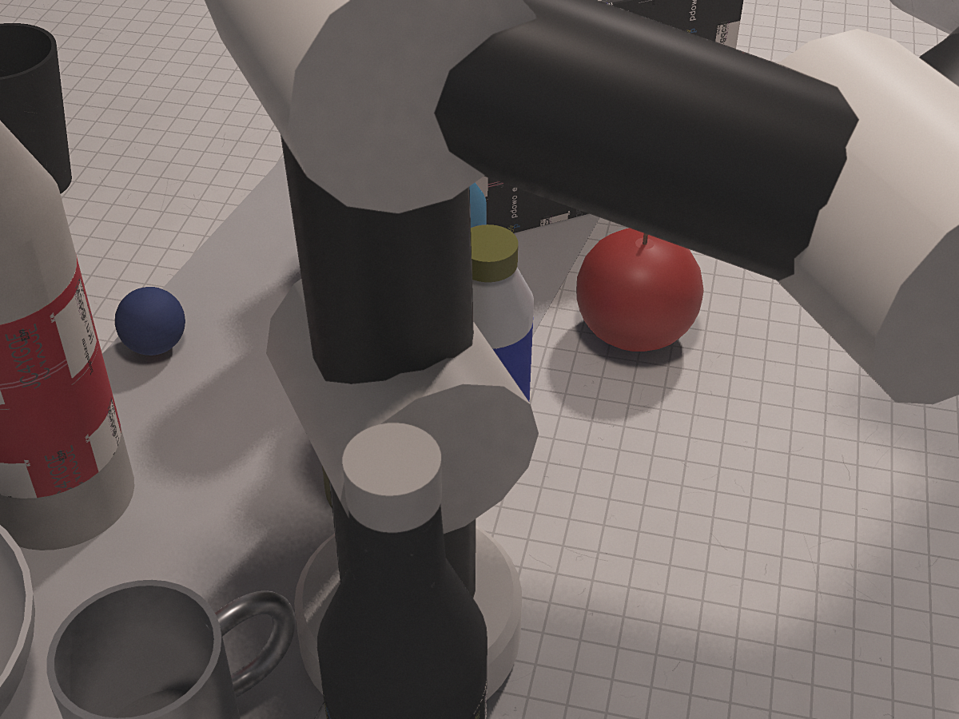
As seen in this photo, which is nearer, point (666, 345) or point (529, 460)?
point (529, 460)

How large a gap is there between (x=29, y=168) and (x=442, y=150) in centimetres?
24.0

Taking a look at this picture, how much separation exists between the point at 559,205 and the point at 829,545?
11.76 inches

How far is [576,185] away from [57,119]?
0.563 m

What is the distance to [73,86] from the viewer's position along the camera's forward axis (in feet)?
3.235

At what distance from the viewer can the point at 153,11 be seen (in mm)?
1071

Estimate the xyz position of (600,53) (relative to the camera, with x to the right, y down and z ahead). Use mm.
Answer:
(35, -88, 374)

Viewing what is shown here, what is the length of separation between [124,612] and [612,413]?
0.300m

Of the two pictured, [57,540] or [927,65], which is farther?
[57,540]

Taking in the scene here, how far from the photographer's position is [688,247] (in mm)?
402

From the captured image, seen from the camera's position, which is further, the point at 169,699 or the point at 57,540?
the point at 57,540

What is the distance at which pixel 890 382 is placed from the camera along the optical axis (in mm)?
377

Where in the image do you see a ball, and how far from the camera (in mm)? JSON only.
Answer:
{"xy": [149, 320], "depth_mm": 741}

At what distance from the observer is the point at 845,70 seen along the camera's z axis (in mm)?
387

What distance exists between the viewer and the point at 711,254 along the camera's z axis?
1.316ft

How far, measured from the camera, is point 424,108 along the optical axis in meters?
0.379

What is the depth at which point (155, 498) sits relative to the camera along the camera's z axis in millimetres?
687

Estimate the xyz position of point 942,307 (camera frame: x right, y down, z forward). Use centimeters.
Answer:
(12.9, -1.5, 36.4)
